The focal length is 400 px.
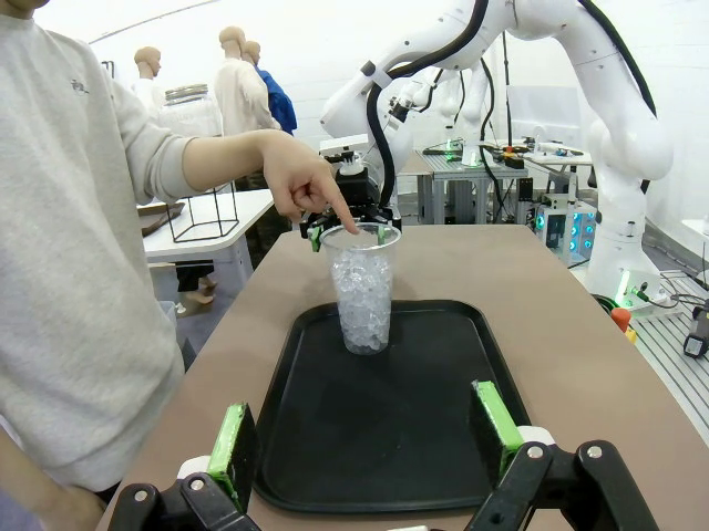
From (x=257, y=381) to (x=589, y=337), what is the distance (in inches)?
17.29

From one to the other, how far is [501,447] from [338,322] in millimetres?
468

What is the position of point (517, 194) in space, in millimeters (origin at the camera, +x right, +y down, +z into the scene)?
(1034, -619, 2487)

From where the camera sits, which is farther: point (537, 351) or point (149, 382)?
point (537, 351)

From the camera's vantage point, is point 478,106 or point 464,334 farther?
point 478,106

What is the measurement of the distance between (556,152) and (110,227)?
8.840 ft

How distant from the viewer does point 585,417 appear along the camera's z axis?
360 mm

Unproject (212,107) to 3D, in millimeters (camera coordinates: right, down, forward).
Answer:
(-370, -440, 869)

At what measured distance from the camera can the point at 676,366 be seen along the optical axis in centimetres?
54.8

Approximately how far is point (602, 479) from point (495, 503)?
29 mm

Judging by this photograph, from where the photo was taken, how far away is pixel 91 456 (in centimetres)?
32.4

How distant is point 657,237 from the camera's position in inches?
122.44

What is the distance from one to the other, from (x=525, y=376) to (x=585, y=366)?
3.27 inches

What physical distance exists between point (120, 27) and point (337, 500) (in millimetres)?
5082

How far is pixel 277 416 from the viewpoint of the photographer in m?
0.400

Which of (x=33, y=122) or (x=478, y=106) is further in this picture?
(x=478, y=106)

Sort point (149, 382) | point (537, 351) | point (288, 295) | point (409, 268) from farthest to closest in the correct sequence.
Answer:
point (409, 268) > point (288, 295) > point (537, 351) > point (149, 382)

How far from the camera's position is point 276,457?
351mm

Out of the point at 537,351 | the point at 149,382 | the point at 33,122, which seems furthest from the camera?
the point at 537,351

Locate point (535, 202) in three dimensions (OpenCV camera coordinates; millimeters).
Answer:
(1225, -596, 2620)

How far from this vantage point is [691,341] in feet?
1.806

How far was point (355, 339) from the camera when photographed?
48.4cm

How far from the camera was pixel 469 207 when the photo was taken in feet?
9.362
